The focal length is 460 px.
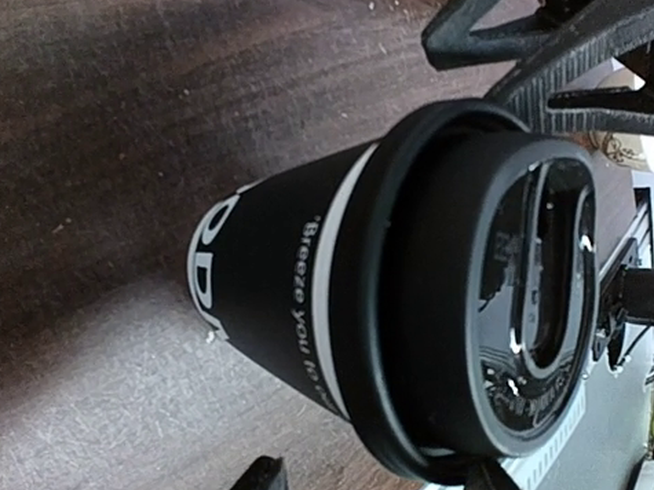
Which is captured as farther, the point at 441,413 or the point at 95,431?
the point at 95,431

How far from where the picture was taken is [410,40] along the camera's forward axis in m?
0.24

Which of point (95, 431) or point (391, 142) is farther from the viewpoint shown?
point (95, 431)

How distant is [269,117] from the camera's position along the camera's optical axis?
0.613ft

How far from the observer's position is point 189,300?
0.17 metres

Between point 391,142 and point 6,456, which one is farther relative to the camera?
point 6,456

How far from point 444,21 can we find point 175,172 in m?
0.11

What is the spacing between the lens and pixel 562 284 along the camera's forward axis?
9.7cm

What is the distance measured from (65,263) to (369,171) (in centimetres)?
11.3

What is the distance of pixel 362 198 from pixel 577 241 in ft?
0.18

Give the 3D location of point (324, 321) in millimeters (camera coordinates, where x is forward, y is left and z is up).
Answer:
(80, 1, -13)

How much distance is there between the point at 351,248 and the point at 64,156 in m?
0.12

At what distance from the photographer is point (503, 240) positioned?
0.08m

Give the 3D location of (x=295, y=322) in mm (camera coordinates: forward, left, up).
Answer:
(91, 6, -15)

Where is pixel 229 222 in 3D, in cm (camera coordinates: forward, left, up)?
(13.5, 2.9, 0.7)

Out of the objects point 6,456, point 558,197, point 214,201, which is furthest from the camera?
point 214,201

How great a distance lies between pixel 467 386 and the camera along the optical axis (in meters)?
0.07

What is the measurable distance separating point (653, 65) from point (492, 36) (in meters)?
0.06

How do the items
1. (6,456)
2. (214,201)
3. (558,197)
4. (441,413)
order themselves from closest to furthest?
(441,413)
(558,197)
(6,456)
(214,201)

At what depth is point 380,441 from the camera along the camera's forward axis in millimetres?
75

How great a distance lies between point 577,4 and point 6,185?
0.21m

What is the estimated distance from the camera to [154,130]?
157mm

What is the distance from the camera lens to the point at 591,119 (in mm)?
113
